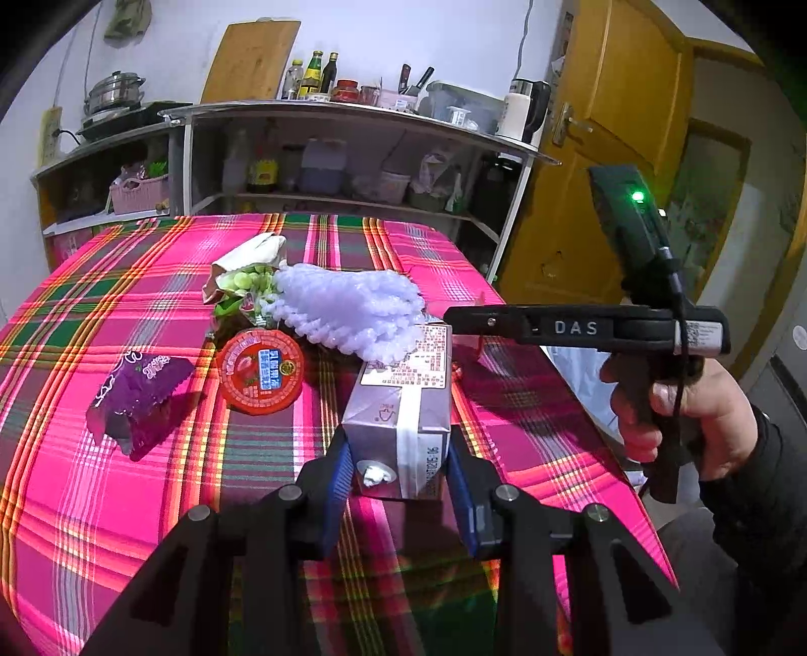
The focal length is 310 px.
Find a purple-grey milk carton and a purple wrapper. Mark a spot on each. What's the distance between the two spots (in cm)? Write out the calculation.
Purple-grey milk carton: pixel (404, 409), depth ≈ 10.6 cm
Purple wrapper: pixel (139, 391), depth ≈ 10.2 cm
Difference in the image plane ≈ 11.8 cm
Depth difference = 10.6 − 10.2 = 0.4 cm
Straight-line distance = √(difference in the image plane² + depth difference²) = √(11.8² + 0.4²) = 11.8 cm
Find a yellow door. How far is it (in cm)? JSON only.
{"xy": [606, 152], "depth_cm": 83.1}
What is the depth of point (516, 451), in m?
0.169
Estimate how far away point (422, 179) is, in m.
1.006
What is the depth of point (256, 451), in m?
0.137
